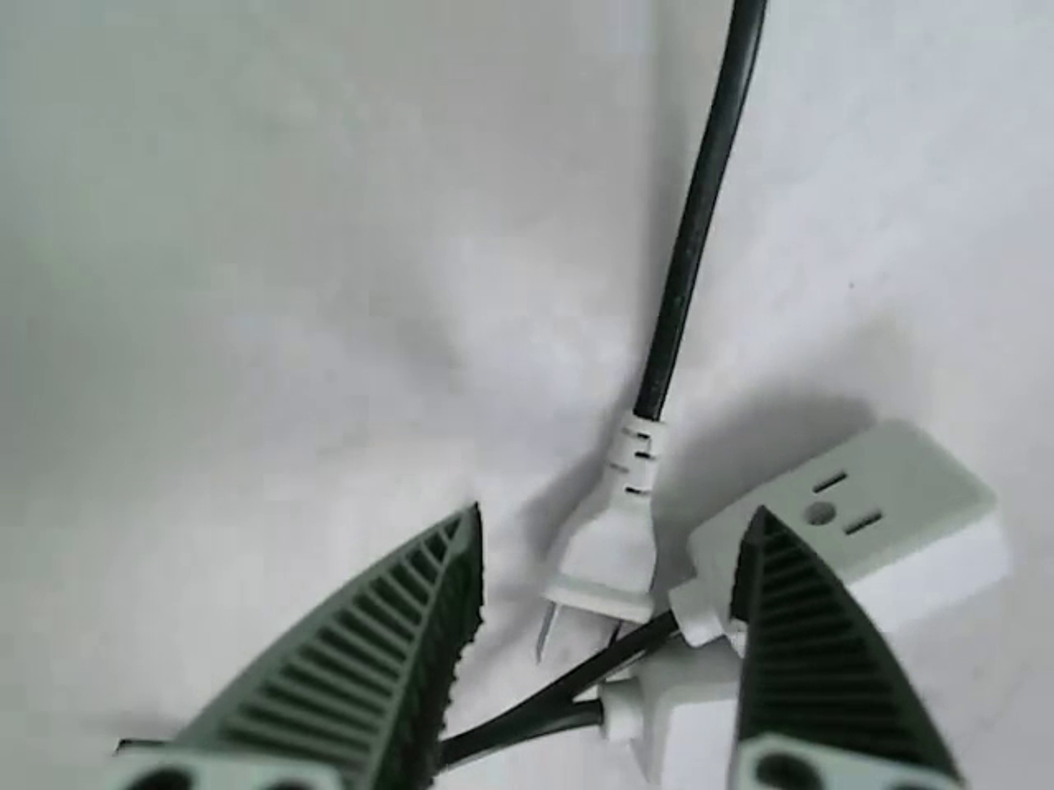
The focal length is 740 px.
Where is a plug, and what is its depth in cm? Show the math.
Location: (601, 555)
Opposite edges: (560, 533), (654, 541)
Size in pixels = √((654 − 560)² + (541 − 533)²) = 94 px
Physical size ≈ 1.8 cm
Distance = focal length × physical size / size in pixels = 740 × 1.8 / 94 = 14.2 cm
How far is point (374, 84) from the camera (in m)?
0.13
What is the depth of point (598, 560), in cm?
14.1
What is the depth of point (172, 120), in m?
0.13
